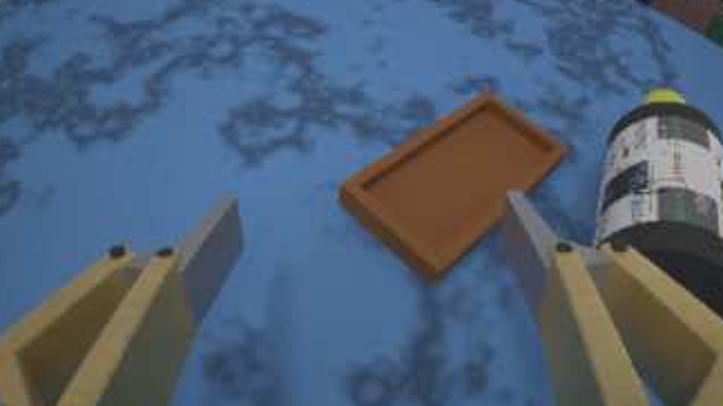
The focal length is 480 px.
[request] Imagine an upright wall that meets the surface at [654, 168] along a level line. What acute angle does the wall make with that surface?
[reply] 50 degrees
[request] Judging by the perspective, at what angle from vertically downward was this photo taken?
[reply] 38 degrees
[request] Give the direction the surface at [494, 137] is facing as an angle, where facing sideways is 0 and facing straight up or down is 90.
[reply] 90 degrees
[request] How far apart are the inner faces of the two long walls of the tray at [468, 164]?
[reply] 4.7 cm
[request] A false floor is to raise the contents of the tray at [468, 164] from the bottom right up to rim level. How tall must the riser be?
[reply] 0.8 cm
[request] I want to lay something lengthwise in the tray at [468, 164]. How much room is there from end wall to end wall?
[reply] 10.3 cm
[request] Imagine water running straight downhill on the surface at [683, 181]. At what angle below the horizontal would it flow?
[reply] 18 degrees
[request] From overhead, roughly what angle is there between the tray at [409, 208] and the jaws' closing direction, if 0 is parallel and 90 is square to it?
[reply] 46 degrees
